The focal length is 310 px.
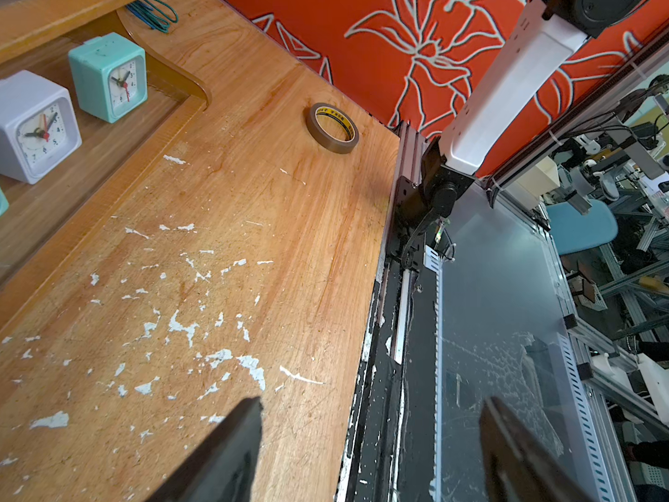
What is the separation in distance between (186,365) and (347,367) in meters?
0.164

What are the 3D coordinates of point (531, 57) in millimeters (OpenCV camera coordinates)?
(213, -196, 308)

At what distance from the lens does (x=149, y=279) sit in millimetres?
314

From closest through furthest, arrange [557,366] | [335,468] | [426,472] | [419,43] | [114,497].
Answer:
[114,497] → [335,468] → [426,472] → [557,366] → [419,43]

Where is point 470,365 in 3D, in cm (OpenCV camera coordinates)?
(20.8, 16.1, 46.1)

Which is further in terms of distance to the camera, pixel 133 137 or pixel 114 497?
pixel 133 137

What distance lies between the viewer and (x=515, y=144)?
72.3cm

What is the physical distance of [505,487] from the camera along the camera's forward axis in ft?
0.221

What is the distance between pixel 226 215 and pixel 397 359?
0.272 metres

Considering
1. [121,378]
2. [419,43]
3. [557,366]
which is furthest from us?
[419,43]

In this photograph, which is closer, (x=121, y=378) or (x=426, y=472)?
(x=121, y=378)

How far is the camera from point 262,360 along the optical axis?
0.327 metres

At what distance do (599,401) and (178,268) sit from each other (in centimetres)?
78.1

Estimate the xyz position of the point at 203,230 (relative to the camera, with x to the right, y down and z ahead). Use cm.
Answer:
(-14.2, -2.3, 36.2)

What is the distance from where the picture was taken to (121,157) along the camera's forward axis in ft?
1.136

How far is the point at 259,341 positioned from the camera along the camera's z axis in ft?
1.094

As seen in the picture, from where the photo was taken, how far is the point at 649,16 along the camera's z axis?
483mm

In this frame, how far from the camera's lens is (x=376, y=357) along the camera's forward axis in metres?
0.392

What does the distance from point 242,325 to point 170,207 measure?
14.3 centimetres

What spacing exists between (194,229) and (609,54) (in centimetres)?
78.8

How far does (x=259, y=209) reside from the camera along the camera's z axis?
1.354 feet

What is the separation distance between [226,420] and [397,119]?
0.782 meters
